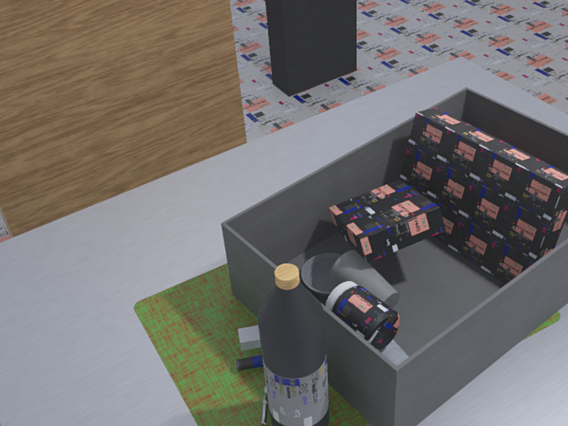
What's the depth to the surface at <539, 364>? [metres] Just the number.
Answer:
1.16
Tell me the distance from the viewpoint to the box @ <387, 220>. [metres] Just the number.
Answer:
1.22
Does the bottle @ <294, 352> lie beyond 0.5 m of the camera?
Answer:
yes
How far off is the surface at <538, 317> from the box @ <387, 220>? [metres] Just the number.
Answer:
0.28
Estimate the real-world distance between the bottle @ <294, 352> and the jar @ <364, 313>. [metres] Just the number.
Answer:
0.16
Between the block @ <249, 337> and the surface at <372, 373>, how far is it? [metres] Just the number.
Answer:
0.26
